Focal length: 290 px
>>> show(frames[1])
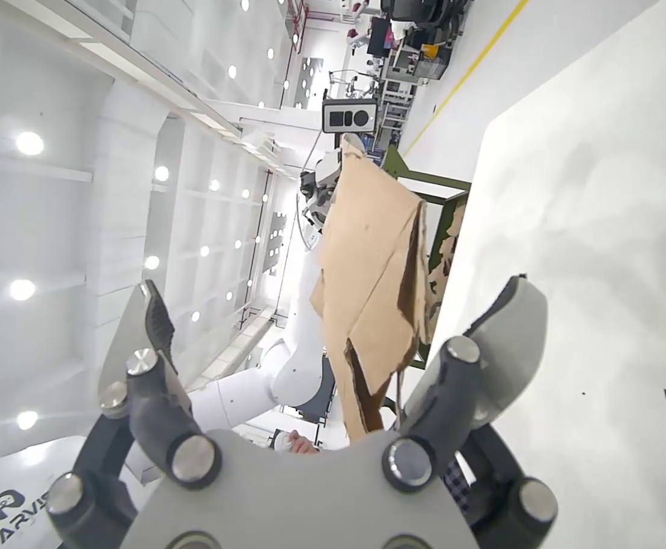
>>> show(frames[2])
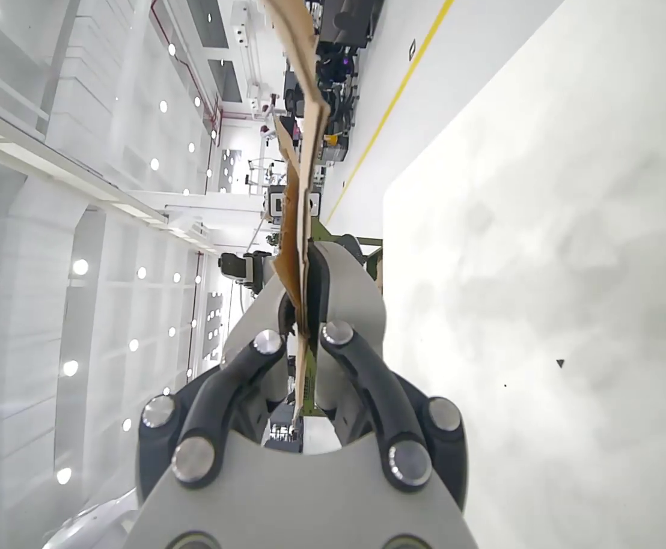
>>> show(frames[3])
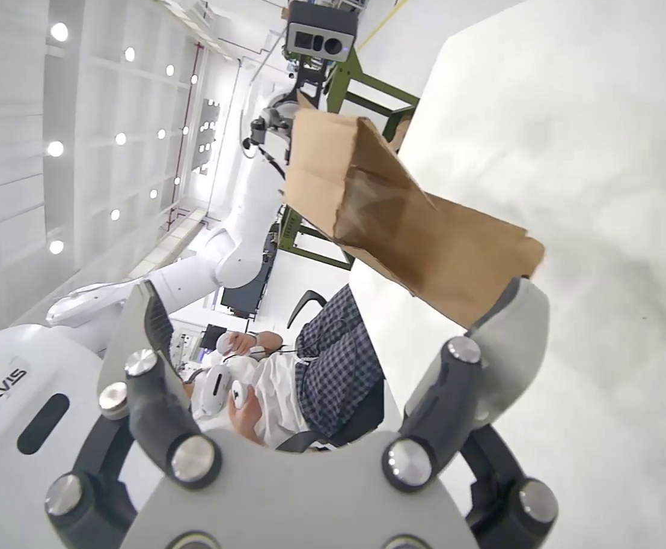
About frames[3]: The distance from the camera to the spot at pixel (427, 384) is 0.08 m.
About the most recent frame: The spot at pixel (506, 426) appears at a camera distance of 0.28 m.
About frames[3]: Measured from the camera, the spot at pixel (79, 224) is 4.16 m away.
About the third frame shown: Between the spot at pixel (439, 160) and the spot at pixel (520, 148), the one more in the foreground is the spot at pixel (520, 148).
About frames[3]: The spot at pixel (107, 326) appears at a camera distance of 0.47 m.
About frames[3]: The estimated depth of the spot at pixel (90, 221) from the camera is 4.33 m.
